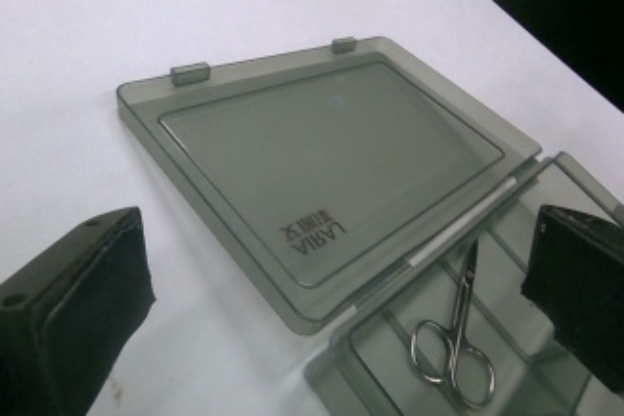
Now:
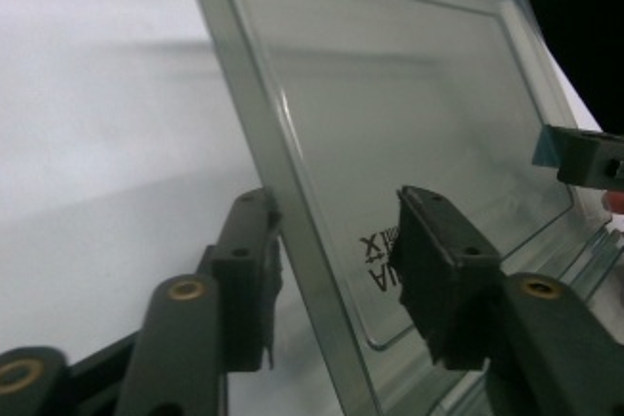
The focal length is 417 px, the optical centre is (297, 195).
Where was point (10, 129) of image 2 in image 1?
[51, 190]
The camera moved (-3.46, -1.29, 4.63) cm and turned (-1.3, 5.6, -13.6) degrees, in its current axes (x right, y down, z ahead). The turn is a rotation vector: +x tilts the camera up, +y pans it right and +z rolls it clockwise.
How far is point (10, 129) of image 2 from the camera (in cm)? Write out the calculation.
Match in image 1: (51, 190)
Lens distortion: small
Corrected for the turn = (51, 190) rotated by (1.3, -5.6, 13.6) degrees = (2, 113)
Disparity in y = 113 − 129 = -16 px
Pixels from centre = 113 − 195 = -82 px
Depth = (focal length × move down − pixels from centre × move ahead) ÷ disparity = (417 × (-1.29) − (-82) × 4.63) ÷ (-16) = (-537.93 − (-379.66)) ÷ (-16) = -158.27 ÷ (-16) = 9.9 cm
